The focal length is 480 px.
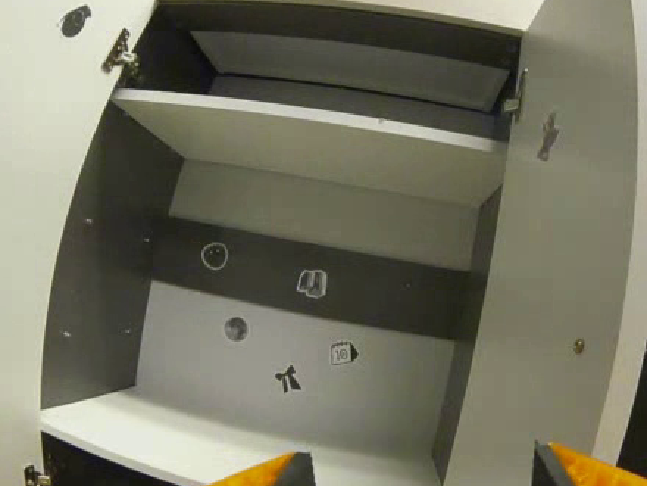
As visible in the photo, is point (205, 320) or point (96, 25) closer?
point (96, 25)

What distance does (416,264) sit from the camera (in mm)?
717

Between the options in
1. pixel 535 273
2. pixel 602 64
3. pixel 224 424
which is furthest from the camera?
pixel 224 424

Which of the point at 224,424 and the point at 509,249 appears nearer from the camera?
the point at 509,249

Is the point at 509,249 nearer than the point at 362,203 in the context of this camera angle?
Yes

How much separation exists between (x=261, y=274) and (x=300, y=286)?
66 millimetres

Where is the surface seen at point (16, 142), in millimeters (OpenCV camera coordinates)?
(-284, -99, 354)

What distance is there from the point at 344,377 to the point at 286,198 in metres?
0.33

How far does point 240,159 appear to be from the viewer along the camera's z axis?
2.311 ft

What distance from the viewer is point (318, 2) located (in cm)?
47.9

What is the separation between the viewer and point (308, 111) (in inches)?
18.60

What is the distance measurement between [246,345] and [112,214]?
0.989 feet

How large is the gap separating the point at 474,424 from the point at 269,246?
463mm

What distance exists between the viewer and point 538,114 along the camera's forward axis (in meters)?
0.35

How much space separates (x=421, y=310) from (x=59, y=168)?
1.794 feet

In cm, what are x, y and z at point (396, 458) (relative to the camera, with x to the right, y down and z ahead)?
(9.6, 36.6, 63.1)

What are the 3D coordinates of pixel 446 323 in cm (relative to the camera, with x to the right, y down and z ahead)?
(18.7, 14.2, 70.0)

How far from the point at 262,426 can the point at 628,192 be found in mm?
665

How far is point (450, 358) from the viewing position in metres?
0.69

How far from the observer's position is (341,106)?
0.74m

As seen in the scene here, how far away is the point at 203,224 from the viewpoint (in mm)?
742

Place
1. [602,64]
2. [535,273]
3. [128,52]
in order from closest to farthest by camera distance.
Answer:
[602,64] → [535,273] → [128,52]

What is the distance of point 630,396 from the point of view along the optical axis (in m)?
0.15
